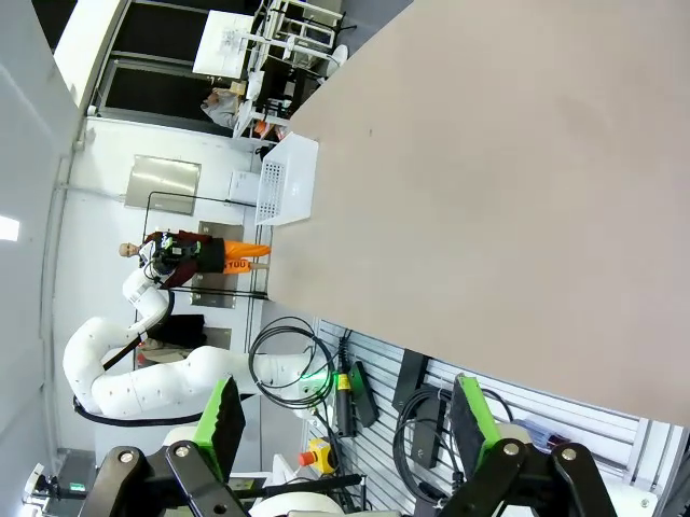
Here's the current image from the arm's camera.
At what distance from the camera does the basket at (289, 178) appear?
around 0.91 m
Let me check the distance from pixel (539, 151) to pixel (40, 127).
around 3.76 m
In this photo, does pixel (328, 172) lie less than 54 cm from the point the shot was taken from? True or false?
false
